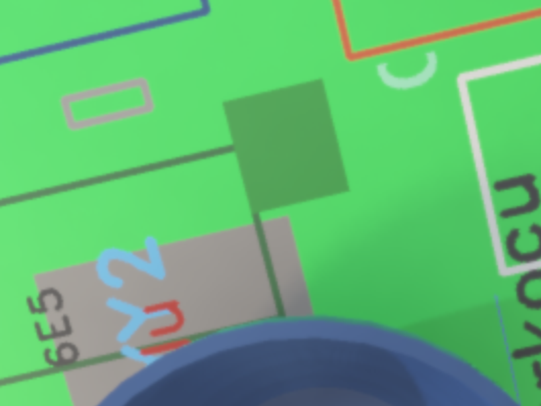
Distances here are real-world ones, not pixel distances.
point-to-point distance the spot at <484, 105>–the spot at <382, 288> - 4 cm
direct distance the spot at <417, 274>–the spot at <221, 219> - 4 cm
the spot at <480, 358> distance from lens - 17 cm
